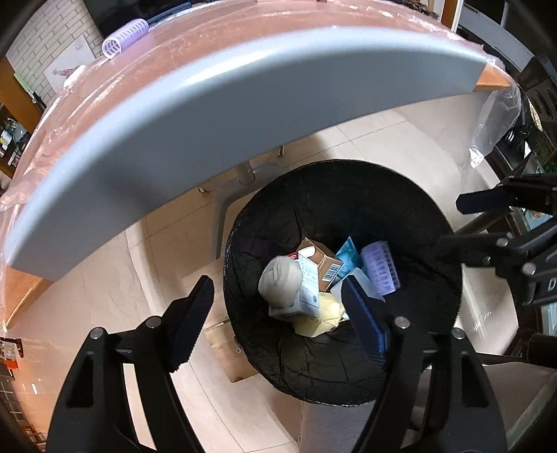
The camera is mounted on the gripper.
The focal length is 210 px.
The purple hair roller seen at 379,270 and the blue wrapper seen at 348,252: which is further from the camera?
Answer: blue wrapper
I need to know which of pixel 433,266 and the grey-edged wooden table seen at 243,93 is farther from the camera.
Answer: pixel 433,266
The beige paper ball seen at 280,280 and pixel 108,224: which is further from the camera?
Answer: beige paper ball seen at 280,280
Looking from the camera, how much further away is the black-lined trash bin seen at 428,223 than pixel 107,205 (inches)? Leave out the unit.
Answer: 5.5
